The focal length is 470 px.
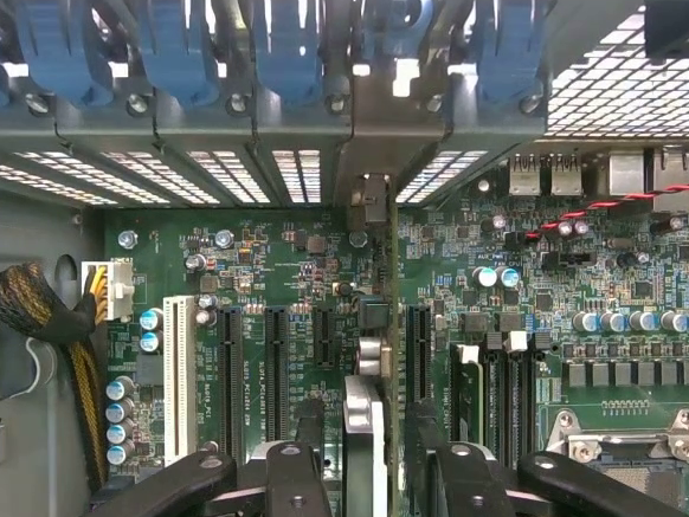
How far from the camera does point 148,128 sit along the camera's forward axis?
95 millimetres

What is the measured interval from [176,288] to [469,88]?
0.150 m

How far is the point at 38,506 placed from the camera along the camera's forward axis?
0.526 feet

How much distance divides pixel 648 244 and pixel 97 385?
246mm

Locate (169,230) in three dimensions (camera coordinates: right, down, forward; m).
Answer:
(-0.075, -0.012, 0.201)

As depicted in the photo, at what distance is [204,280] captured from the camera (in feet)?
0.653

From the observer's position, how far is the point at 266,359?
0.198 metres

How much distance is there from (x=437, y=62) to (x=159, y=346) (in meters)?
0.157

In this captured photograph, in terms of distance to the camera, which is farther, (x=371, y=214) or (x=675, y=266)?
(x=675, y=266)

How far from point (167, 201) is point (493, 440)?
17.0 centimetres

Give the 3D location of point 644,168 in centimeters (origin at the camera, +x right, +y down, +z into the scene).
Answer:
(11.9, -3.6, 18.5)

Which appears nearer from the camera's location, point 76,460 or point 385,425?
point 385,425

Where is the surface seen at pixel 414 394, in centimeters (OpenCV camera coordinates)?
(3.0, 5.9, 19.9)

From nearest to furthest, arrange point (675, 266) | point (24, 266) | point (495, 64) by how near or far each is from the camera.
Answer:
point (495, 64), point (24, 266), point (675, 266)

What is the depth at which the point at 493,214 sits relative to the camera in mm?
207

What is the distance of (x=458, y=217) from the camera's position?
20.7 cm

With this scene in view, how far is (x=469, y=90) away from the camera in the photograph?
97mm

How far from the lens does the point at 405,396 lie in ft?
0.658

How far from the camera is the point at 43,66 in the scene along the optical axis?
8.2cm

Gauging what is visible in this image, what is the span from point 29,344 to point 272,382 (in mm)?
91

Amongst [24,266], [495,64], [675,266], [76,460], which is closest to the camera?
[495,64]

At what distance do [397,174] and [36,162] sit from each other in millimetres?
95

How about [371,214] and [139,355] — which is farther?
[139,355]
